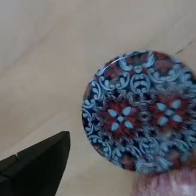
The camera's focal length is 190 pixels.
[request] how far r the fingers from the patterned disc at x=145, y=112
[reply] 0.024 meters.
